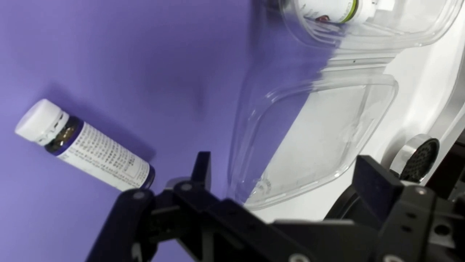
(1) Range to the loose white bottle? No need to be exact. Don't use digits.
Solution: fifteen centimetres
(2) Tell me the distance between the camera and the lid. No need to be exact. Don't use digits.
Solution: twenty-nine centimetres
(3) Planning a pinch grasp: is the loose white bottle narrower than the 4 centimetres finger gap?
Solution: yes
